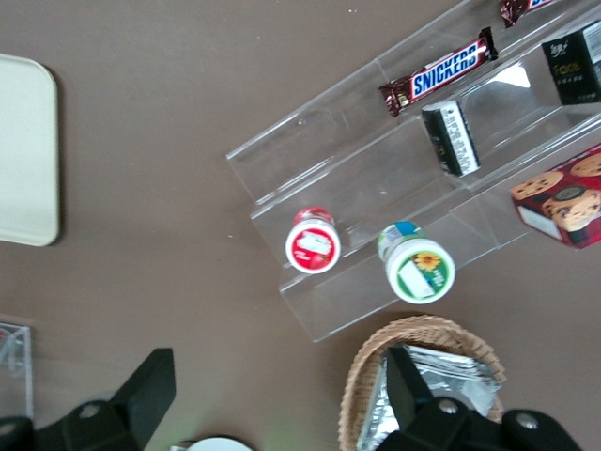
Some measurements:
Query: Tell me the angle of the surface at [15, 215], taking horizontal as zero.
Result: 1°
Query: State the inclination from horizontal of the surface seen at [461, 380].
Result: 25°
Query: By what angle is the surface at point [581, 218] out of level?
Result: 4°
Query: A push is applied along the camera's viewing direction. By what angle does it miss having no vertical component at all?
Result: 75°
